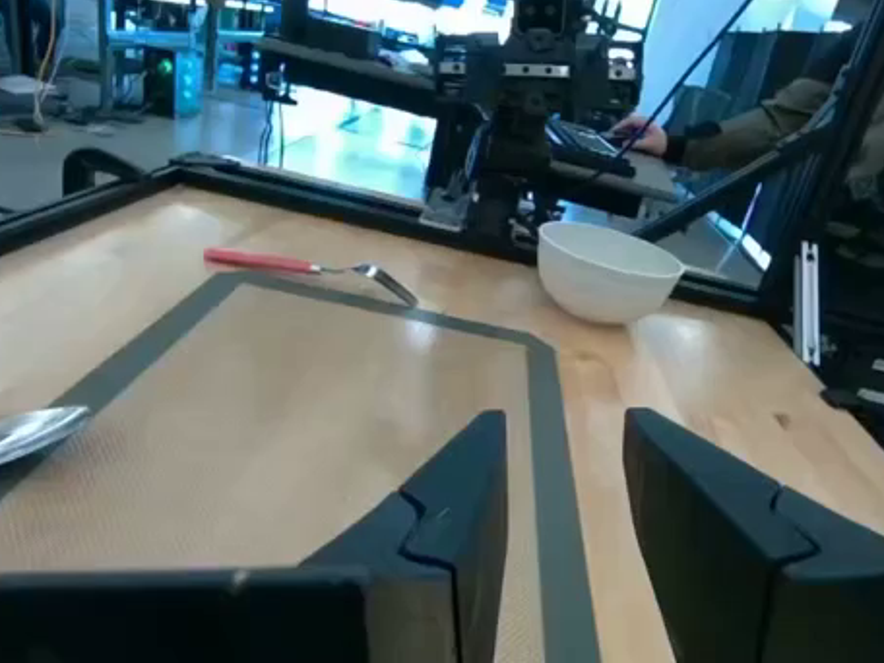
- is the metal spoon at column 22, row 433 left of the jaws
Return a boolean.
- True
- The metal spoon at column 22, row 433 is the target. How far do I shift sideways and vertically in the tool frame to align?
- Left by 0.235 m / down by 0.093 m.
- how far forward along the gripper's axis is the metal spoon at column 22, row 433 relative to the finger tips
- Approximately 0.157 m.
